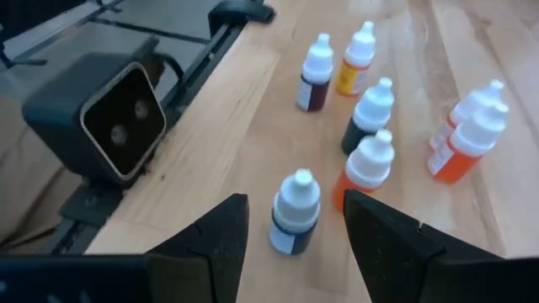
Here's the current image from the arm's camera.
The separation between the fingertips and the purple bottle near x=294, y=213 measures 14 millimeters.
